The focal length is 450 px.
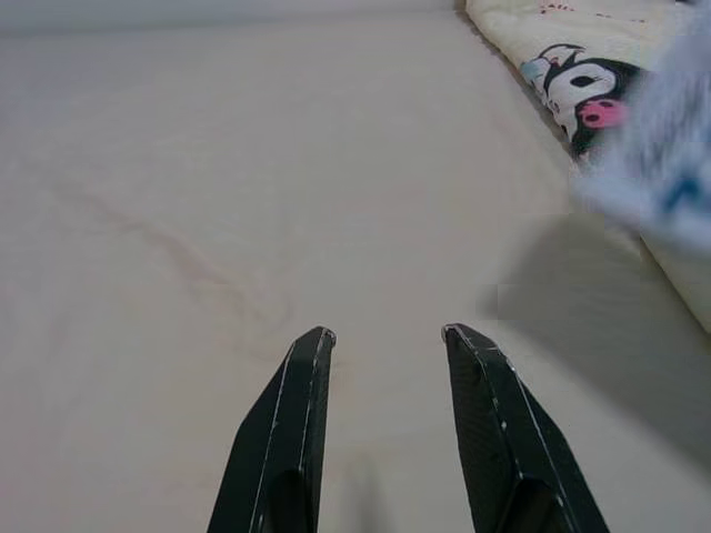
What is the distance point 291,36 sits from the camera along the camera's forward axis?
788 mm

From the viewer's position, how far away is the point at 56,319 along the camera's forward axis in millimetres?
338

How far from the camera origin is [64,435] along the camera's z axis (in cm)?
27.3

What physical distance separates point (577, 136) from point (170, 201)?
40.3cm

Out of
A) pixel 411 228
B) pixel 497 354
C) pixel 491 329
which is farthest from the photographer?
pixel 411 228

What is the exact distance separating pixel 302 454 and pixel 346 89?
0.600m

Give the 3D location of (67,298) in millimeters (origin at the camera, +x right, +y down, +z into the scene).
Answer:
(-228, 24, 353)

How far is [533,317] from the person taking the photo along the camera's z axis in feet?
1.045

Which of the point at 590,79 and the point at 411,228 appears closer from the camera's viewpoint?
the point at 411,228

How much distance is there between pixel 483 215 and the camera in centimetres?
40.2

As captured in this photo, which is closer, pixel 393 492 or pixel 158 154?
pixel 393 492

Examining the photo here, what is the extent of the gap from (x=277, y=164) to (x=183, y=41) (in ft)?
1.578

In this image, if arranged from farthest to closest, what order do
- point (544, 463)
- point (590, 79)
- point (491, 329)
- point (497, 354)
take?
point (590, 79) → point (491, 329) → point (497, 354) → point (544, 463)

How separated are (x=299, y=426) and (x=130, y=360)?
28.0cm

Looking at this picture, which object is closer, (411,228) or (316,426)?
(316,426)

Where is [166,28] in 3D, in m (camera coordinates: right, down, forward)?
(-0.359, -0.440, 0.836)

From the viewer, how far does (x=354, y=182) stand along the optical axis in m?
0.447

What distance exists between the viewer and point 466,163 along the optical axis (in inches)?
18.16

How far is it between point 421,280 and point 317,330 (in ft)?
0.816

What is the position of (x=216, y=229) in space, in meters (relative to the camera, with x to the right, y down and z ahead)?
(-0.128, -0.033, 0.405)

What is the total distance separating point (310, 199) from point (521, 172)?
0.673 feet

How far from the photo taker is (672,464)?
247mm

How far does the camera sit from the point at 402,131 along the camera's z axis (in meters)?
0.517
